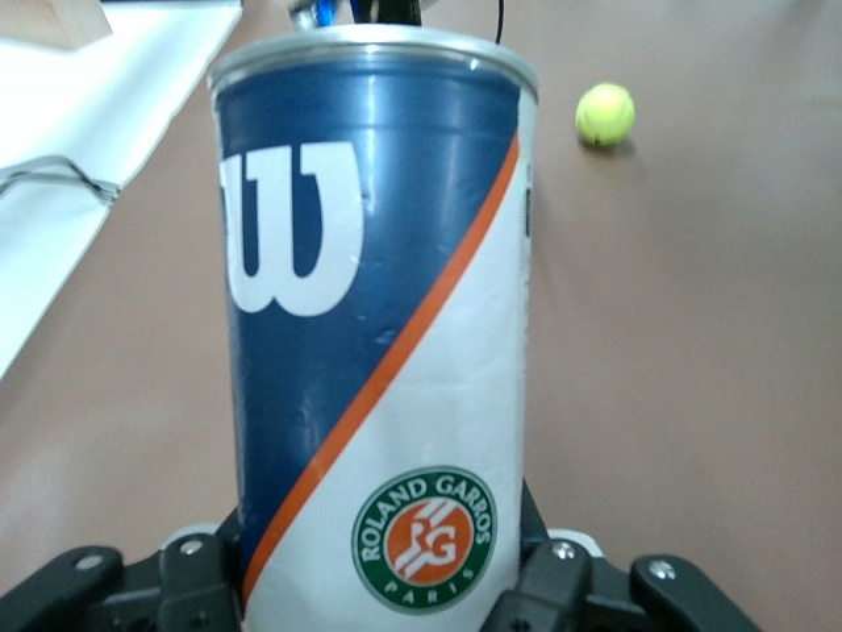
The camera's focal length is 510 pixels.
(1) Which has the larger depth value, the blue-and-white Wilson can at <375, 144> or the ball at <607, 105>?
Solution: the ball
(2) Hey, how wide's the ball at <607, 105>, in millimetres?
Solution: It's about 68 millimetres across.
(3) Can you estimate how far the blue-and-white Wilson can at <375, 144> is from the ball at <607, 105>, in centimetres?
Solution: Straight line: 61.6 centimetres.
